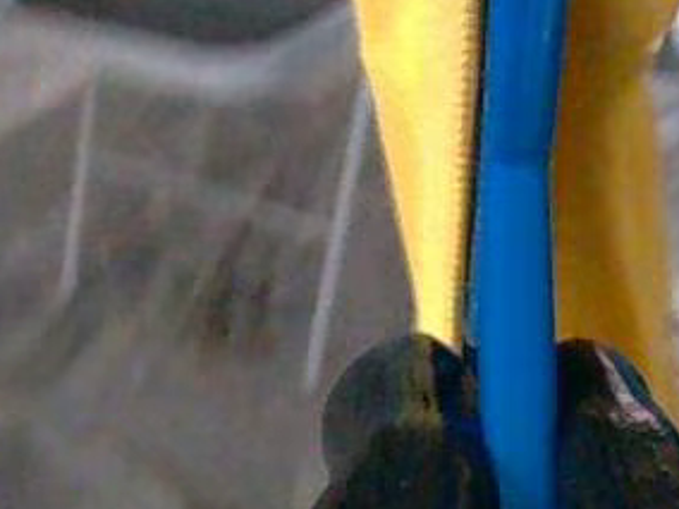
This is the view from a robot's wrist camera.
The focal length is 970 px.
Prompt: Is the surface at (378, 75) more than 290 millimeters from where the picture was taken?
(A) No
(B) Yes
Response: (A) No

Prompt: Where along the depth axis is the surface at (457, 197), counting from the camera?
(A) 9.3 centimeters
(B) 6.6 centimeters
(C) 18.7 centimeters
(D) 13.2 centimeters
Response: (A) 9.3 centimeters

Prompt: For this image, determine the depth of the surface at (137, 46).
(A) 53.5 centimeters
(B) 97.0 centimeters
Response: (B) 97.0 centimeters

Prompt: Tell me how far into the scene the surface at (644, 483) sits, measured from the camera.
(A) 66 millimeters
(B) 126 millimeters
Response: (A) 66 millimeters

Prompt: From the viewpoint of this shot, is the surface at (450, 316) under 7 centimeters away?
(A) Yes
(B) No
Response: (B) No

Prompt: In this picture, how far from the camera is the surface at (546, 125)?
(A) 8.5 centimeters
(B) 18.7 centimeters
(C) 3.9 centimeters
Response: (A) 8.5 centimeters

